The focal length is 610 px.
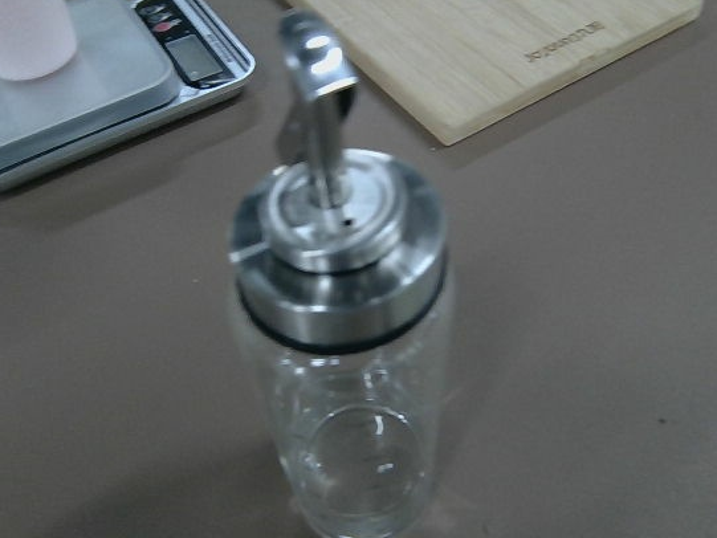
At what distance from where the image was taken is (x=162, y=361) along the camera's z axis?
313mm

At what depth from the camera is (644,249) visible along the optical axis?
13.02 inches

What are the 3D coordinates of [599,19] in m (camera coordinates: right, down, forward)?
(0.174, -0.180, 0.433)

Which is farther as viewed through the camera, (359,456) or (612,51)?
(612,51)

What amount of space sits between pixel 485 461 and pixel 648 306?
120 millimetres

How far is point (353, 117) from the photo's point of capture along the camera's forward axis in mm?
415

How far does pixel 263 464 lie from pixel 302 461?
0.300 feet

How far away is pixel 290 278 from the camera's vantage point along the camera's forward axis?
0.137m

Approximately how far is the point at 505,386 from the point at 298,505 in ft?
0.356

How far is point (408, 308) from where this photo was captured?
141 millimetres

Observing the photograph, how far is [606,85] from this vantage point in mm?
414

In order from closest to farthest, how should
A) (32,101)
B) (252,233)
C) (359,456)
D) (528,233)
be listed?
(252,233), (359,456), (528,233), (32,101)

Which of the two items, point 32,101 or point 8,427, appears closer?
point 8,427

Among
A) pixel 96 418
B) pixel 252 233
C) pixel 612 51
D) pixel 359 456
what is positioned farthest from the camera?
pixel 612 51

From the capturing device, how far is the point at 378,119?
0.411 m

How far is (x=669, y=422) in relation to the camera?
0.895ft

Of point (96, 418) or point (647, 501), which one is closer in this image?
point (647, 501)

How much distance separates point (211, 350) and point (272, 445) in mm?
62

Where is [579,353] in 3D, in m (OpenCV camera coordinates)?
(0.109, 0.041, 0.297)

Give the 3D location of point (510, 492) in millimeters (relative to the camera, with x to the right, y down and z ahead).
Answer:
(65, 95, 261)

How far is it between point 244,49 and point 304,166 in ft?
1.082

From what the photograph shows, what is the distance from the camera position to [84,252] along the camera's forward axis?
36.2 cm

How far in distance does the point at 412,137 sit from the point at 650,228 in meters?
0.156
